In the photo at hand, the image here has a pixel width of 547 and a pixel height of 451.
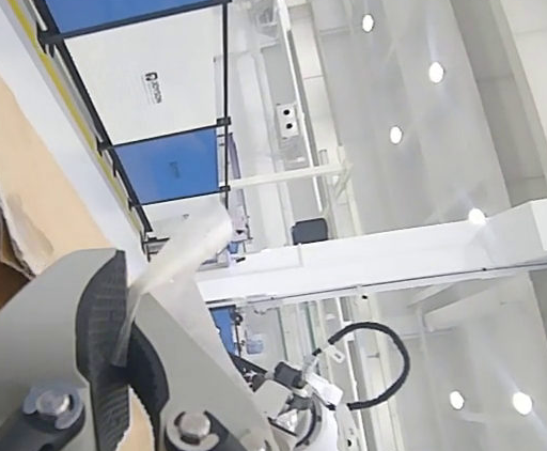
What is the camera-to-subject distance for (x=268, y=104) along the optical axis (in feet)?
31.065

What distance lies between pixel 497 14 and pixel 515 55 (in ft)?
2.346

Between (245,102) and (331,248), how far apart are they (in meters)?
3.098

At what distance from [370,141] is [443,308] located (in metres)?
3.231

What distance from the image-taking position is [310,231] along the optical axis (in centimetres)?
869.0

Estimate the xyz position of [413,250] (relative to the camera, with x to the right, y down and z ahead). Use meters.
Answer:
(1.968, 0.394, 8.197)

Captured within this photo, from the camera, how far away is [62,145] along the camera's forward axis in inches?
121.83

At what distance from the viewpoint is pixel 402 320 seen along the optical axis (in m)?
10.141

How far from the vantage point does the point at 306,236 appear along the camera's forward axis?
28.506ft

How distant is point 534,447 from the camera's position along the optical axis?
8545 mm

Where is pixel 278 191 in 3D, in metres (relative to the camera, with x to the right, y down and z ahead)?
(0.066, -0.566, 9.270)

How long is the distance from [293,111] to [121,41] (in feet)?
21.614

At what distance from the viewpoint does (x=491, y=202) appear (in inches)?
351.92

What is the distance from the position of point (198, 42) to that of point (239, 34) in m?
6.642

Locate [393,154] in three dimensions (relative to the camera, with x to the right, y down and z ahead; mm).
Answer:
(1983, -1186, 9874)

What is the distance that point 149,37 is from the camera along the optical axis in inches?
124.48

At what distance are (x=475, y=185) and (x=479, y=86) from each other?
5.072ft

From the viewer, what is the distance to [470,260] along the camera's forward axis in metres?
8.222
